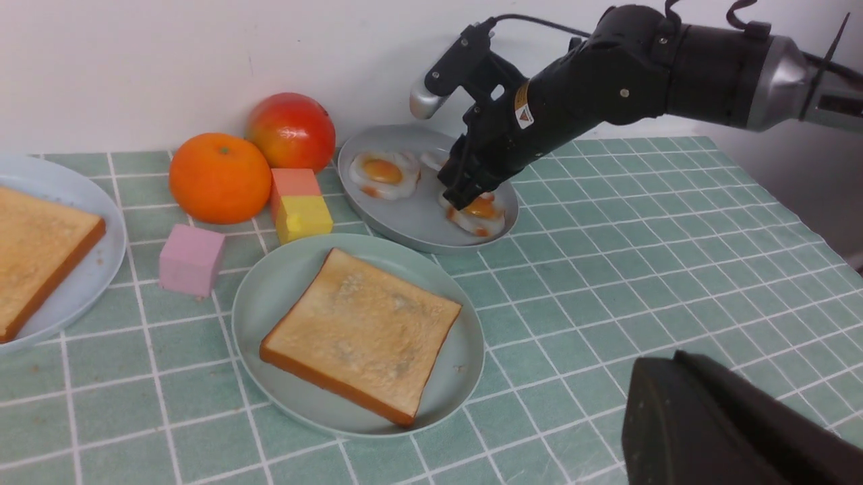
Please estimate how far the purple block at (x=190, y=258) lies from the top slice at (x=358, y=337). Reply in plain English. The straight-line distance between the purple block at (x=190, y=258) and the top slice at (x=358, y=337) is 126 mm.
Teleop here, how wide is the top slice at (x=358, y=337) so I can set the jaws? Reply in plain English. Edge to edge, the top slice at (x=358, y=337) spans 106 mm.
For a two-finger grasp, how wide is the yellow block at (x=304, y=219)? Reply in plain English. The yellow block at (x=304, y=219) is approximately 42 mm in width.
